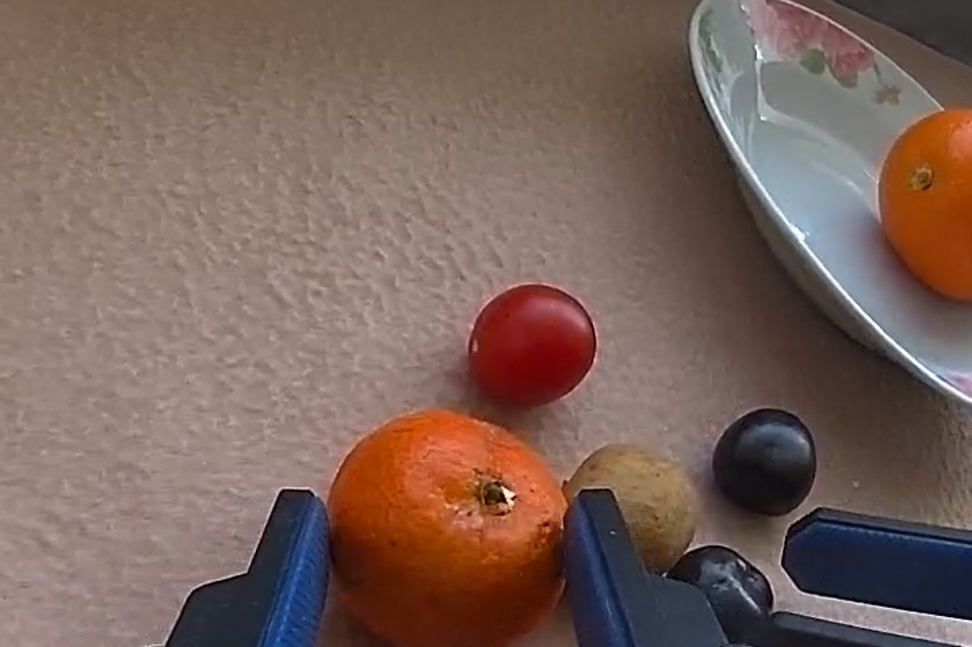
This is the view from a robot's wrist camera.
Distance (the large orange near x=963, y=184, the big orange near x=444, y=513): 0.199 metres
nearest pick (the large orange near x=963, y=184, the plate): the large orange
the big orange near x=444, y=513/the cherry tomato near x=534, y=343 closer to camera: the big orange
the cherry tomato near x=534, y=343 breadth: 0.025 metres
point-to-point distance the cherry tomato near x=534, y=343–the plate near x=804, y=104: 0.186 metres
